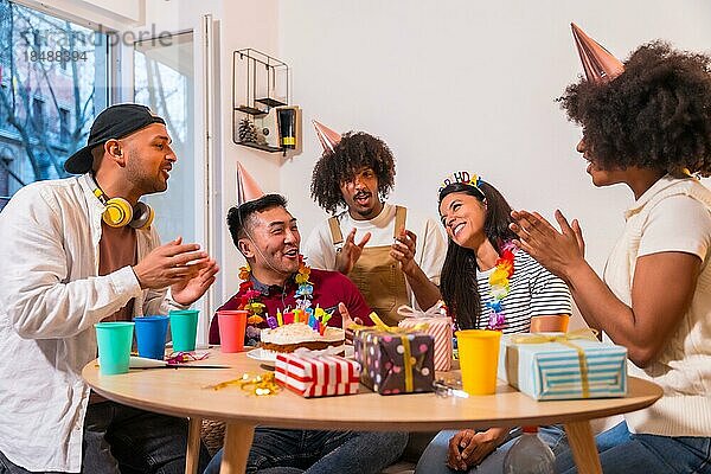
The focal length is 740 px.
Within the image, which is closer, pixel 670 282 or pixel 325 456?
pixel 670 282

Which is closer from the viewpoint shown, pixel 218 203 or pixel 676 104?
pixel 676 104

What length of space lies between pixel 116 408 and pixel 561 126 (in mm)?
2511

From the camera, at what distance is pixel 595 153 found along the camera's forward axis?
1804 mm

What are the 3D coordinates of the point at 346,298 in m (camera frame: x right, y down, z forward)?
(-0.03, 0.23, 2.78)

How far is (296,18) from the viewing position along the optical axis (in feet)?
14.6

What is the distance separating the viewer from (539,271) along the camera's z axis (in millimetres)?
2359

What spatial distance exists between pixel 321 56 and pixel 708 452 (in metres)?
3.33

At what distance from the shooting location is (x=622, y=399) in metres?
1.35

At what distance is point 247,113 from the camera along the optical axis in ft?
13.9

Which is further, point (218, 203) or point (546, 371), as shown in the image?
point (218, 203)

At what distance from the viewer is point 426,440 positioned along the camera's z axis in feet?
8.43

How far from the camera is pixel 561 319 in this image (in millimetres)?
2271

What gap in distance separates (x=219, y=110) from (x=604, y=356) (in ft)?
10.2

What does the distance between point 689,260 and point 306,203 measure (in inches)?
120

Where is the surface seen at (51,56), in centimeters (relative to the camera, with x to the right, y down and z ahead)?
(-152, -90, 371)

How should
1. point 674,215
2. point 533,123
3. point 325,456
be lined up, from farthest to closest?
1. point 533,123
2. point 325,456
3. point 674,215

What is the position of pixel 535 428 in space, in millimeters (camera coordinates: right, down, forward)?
(419, 447, 1738)

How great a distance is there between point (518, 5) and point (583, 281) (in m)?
2.56

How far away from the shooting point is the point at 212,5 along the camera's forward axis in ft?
13.3

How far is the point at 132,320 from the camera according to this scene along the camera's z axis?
7.61 ft

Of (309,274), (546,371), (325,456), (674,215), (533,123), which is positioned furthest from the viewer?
(533,123)

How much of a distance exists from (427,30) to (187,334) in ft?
8.48
